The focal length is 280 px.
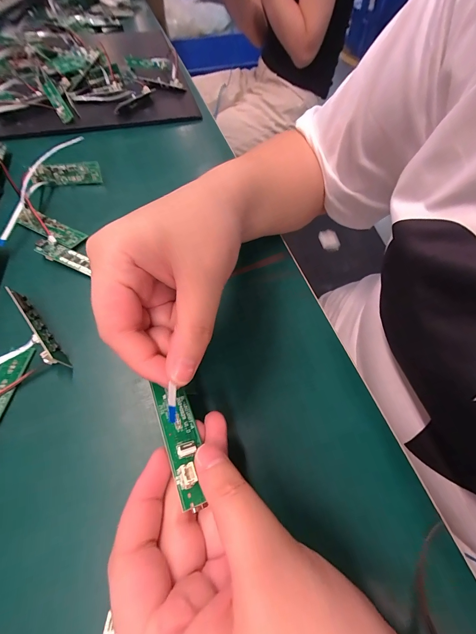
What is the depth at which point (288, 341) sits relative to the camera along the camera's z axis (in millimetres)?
227

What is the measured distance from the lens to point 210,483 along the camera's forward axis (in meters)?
0.115

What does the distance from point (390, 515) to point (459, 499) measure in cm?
6.4

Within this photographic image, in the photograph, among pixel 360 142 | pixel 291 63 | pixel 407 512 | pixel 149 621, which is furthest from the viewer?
pixel 291 63

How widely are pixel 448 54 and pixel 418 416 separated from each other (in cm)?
23.5

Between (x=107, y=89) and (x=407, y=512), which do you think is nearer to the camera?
(x=407, y=512)

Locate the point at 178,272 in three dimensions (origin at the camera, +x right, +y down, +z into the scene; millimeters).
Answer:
(-28, -21, 129)

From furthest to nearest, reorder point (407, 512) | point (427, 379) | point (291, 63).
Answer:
point (291, 63) → point (427, 379) → point (407, 512)

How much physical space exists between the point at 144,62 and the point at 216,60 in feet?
2.808

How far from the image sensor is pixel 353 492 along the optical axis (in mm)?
171

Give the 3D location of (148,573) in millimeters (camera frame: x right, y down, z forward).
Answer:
(-31, 90, 97)

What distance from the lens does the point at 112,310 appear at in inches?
4.88

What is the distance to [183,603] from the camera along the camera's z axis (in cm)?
9.0

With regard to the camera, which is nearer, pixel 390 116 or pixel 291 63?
pixel 390 116

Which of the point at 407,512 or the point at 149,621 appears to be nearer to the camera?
the point at 149,621

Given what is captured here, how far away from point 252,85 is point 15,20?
650mm

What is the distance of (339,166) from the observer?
0.840ft

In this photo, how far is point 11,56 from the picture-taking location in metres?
0.535

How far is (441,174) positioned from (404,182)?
0.072ft

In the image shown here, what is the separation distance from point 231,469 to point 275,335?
0.125m

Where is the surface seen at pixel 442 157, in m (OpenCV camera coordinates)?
(0.127, -0.099, 0.172)

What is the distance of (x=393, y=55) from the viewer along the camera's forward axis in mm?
192

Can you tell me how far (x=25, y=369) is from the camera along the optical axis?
0.660 ft
